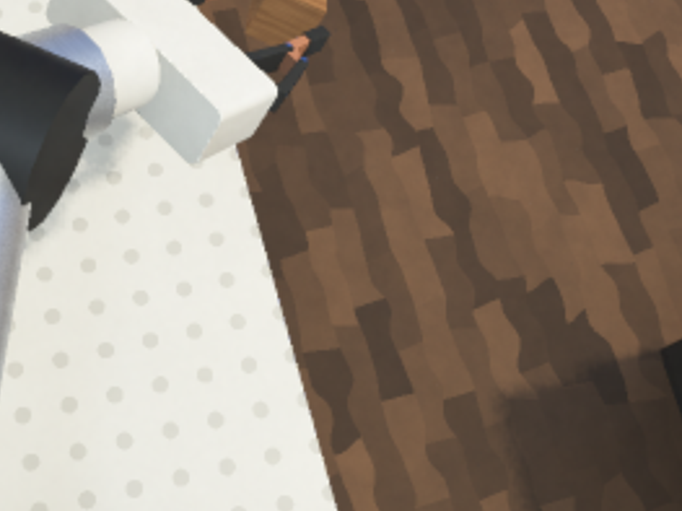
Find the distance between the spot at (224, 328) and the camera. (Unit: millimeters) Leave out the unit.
852
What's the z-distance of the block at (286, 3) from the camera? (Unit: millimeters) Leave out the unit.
715
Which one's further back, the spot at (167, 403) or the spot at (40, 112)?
spot at (167, 403)
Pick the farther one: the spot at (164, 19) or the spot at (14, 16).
spot at (14, 16)
